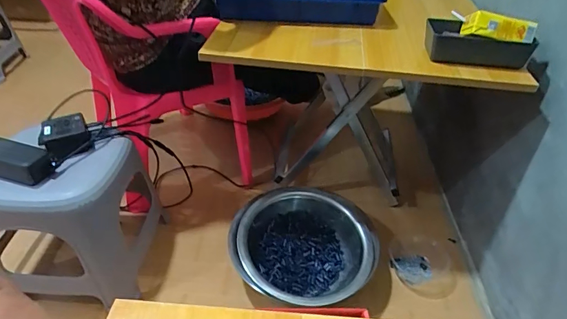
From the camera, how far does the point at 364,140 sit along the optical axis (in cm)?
159.0

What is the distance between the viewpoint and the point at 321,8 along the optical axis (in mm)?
850

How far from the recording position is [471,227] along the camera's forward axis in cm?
104.4

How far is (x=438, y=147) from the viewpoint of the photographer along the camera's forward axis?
1.557 m

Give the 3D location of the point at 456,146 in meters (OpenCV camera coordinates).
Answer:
(0.612, -0.048, 1.418)

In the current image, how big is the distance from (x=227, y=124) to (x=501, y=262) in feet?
3.050

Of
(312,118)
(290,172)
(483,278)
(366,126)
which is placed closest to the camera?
(483,278)

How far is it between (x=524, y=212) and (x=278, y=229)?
0.533m

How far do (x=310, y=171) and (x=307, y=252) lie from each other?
1.122ft

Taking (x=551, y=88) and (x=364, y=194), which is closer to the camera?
(x=551, y=88)

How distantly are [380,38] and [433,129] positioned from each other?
2.478 feet

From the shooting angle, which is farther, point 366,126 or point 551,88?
point 366,126

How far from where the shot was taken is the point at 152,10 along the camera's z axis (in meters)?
0.886

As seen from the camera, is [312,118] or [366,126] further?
[366,126]

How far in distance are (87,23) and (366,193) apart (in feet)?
2.778

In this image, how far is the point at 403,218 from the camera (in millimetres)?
1168

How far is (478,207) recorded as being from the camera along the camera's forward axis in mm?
997

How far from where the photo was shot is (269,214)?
101.1 centimetres

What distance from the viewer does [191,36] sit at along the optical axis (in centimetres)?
89.1

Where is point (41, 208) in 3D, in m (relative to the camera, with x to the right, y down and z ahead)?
(-0.433, 0.088, 0.728)

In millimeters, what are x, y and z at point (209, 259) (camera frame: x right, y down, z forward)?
(-181, 243, 985)

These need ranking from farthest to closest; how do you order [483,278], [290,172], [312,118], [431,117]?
[431,117], [312,118], [290,172], [483,278]

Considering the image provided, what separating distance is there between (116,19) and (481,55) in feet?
2.285
